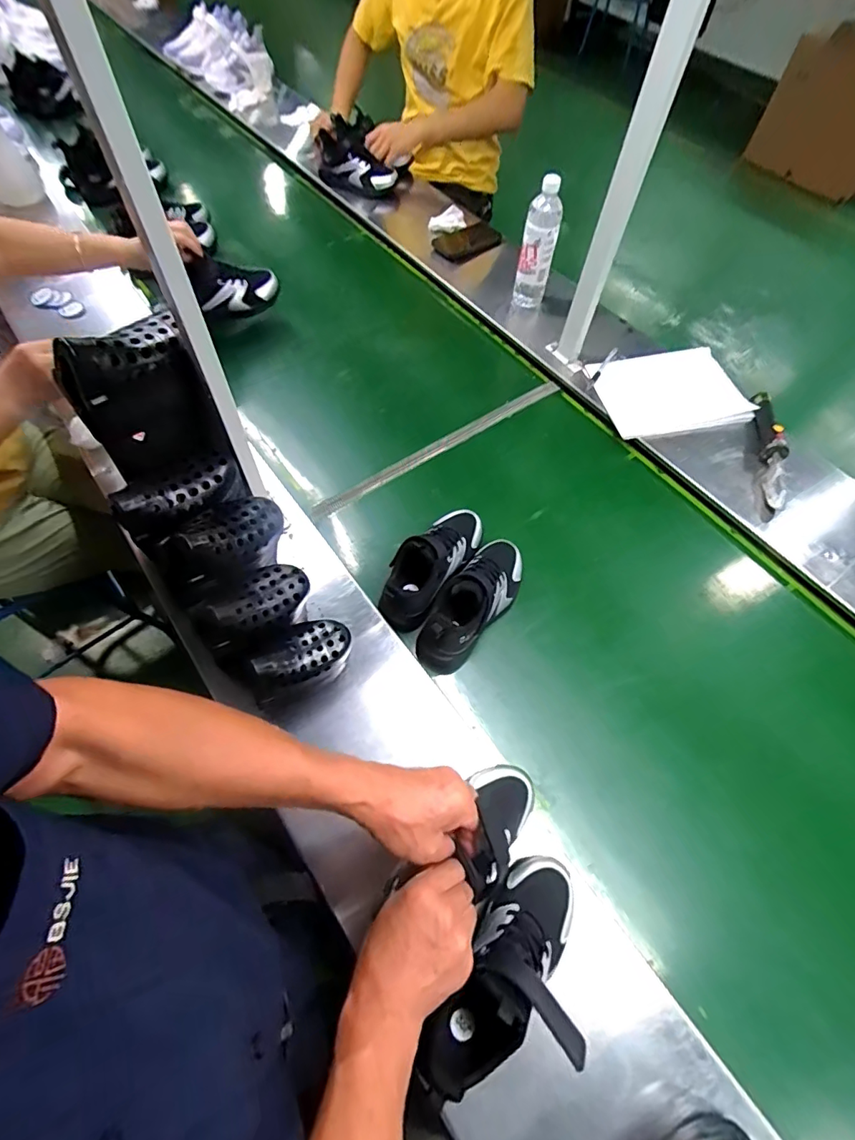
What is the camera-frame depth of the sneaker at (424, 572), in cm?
70.3
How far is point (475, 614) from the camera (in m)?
0.635
